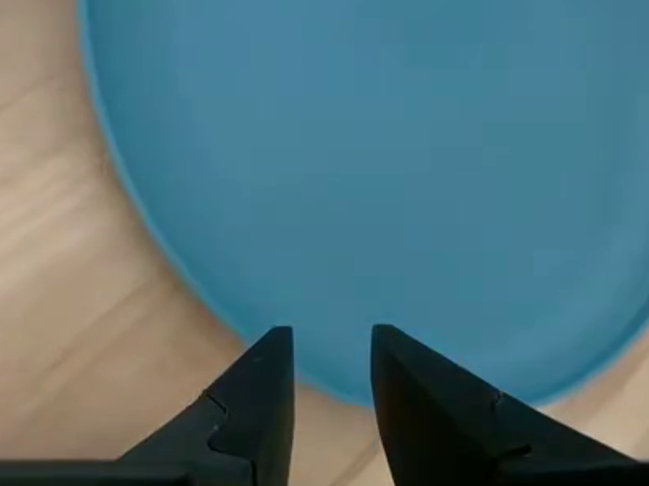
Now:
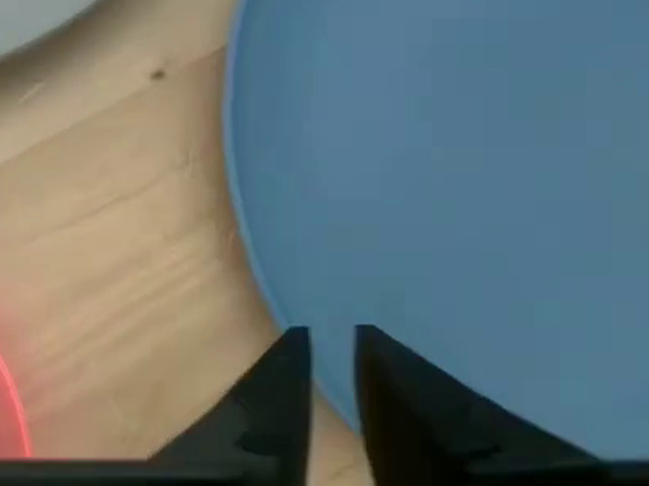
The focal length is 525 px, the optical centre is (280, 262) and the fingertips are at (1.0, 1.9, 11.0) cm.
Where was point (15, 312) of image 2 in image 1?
out of view
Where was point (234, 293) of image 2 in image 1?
[114, 214]
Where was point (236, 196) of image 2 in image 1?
[104, 123]
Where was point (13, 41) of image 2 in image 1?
out of view
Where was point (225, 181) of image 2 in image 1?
[90, 102]
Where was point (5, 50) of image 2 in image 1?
out of view
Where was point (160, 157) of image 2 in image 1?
[23, 71]
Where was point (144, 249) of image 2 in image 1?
[11, 169]
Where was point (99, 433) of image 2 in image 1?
out of view
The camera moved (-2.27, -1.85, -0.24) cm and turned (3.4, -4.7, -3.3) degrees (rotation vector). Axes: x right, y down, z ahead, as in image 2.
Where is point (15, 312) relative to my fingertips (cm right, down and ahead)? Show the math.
Match in image 1: out of view, so can't triangulate
Depth: about 15.4 cm
Right of the camera = (x - centre x) * depth / focal length = (15 - 280) * 15.4 / 525 = -7.8 cm
Down from the camera = (y - centre y) * depth / focal length = (312 - 262) * 15.4 / 525 = 1.5 cm
From the fingertips = (right, down, depth) - fingertips = (-7.8, 1.5, 15.4) - (1.0, 1.9, 11.0) = (-8.8, -0.4, 4.4) cm
Between the fingers? no
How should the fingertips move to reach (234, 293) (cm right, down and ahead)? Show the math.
Match in image 1: (114, 214)
Lens distortion: small
With the camera's turn undone = (114, 214) rotated by (-3.4, 4.7, 3.3) degrees = (163, 238)
Shift in x = 163 - 234 = -71 px
Pixels from centre = 163 - 280 = -117 px
Depth = (focal length * move right - pixels from centre * move ahead) / shift = (525 * (-2.27) - (-117) * (-0.24)) / (-71) = (-1191.75 - 28.08) / (-71) = -1219.83 / (-71) = 17.2 cm
Right of the camera = (x - centre x) * depth / focal length = (234 - 280) * 17.2 / 525 = -1.5 cm
Down from the camera = (y - centre y) * depth / focal length = (293 - 262) * 17.2 / 525 = 1.0 cm
From the fingertips = (right, down, depth) - fingertips = (-1.5, 1.0, 17.2) - (1.0, 1.9, 11.0) = (-2.5, -0.9, 6.2) cm
Between the fingers? no
